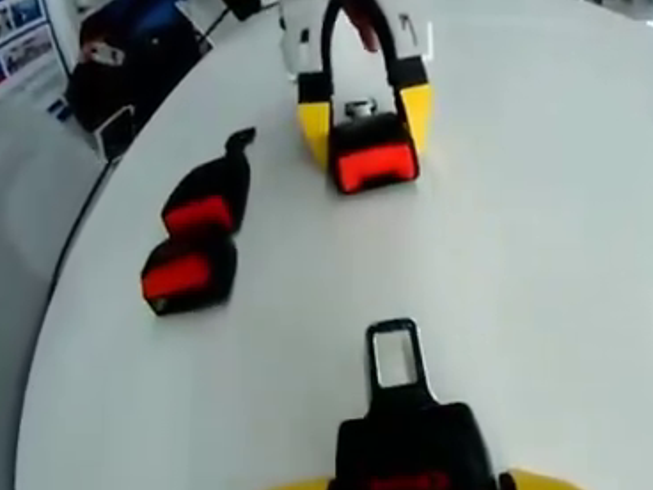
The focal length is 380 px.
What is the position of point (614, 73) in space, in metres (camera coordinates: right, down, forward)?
(0.339, -0.243, 0.335)

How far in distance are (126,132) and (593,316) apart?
204.7 cm

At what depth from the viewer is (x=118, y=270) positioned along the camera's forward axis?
25.5cm

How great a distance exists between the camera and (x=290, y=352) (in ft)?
0.540

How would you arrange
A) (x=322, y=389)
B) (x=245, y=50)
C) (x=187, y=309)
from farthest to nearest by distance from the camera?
(x=245, y=50), (x=187, y=309), (x=322, y=389)

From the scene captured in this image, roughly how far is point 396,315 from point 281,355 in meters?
0.056

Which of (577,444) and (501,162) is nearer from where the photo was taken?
(577,444)

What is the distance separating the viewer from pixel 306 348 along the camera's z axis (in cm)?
16.3

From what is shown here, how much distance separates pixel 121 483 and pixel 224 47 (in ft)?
3.113

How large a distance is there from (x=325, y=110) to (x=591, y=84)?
0.305 m

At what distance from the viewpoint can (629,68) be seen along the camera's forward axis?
352mm

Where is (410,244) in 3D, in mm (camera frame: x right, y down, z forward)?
(44, -1, 192)

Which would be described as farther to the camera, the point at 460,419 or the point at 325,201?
the point at 325,201

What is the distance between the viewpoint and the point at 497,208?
197mm

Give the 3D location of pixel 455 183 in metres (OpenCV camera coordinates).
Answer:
(0.078, -0.040, 0.221)

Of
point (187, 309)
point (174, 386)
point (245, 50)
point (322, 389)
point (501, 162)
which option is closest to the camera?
point (322, 389)

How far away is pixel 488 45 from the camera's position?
43.2 centimetres

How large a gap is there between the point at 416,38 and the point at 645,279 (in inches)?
8.01

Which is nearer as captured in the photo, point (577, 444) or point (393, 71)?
point (577, 444)

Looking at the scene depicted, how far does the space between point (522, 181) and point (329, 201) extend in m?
0.122

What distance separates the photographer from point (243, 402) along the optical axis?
0.153 metres

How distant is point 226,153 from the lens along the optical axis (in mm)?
322

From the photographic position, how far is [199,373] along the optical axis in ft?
0.556
